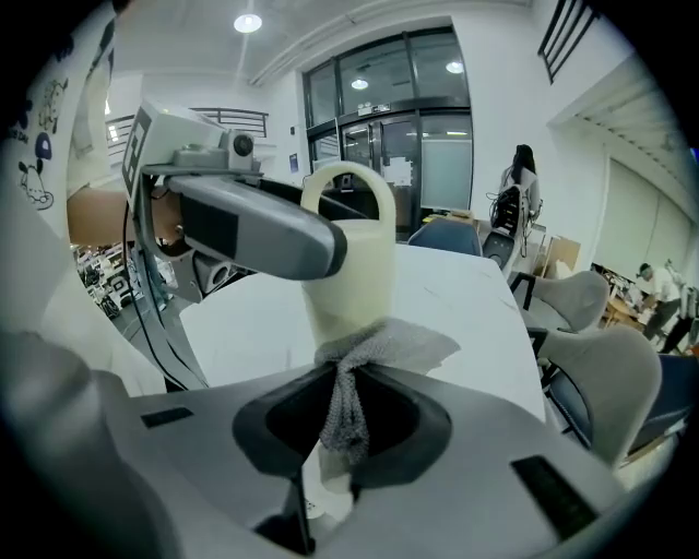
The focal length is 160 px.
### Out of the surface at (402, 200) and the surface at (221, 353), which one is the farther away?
the surface at (402, 200)

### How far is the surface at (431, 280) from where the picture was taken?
0.39 m

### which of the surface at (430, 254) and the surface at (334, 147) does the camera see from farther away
the surface at (334, 147)

